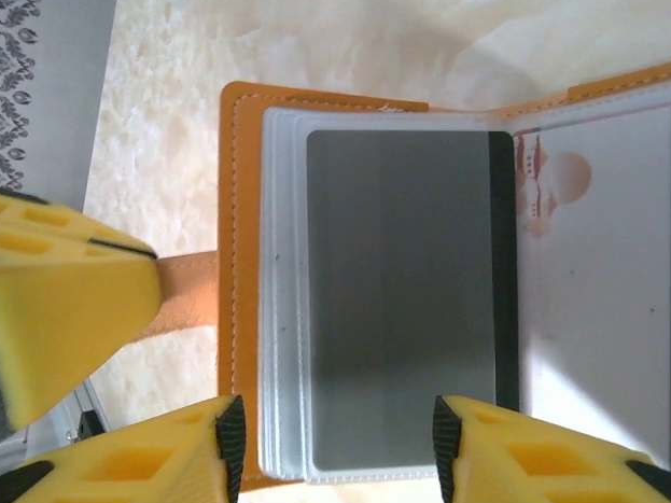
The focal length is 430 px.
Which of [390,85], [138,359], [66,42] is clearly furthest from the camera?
[66,42]

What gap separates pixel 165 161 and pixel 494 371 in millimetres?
254

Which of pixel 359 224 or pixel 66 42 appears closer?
pixel 359 224

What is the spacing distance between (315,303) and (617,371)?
0.071 m

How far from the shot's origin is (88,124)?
0.475m

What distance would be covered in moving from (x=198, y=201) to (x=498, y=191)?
191 mm

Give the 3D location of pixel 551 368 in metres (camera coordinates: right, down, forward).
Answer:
(0.054, 0.030, 0.105)

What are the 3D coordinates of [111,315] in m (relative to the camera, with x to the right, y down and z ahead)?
(-0.050, 0.014, 0.094)

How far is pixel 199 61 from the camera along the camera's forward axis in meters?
0.255

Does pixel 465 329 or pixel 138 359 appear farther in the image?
pixel 138 359

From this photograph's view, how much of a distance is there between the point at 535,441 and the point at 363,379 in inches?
1.73

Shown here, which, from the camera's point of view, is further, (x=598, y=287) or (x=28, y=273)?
(x=598, y=287)

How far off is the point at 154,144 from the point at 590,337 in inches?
11.46

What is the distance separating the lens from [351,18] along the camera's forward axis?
169 millimetres

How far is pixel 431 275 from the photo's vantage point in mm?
106

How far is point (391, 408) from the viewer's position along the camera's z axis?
4.13 inches

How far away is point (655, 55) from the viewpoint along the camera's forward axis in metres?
0.100

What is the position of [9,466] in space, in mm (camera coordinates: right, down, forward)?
(-442, 292, 567)

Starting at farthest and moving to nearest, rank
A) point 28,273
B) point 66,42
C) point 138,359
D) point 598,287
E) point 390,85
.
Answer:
point 66,42 → point 138,359 → point 390,85 → point 598,287 → point 28,273

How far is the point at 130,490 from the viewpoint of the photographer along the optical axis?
2.26 inches

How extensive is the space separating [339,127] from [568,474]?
85 mm

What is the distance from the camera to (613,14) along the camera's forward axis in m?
0.106

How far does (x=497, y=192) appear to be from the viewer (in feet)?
0.361
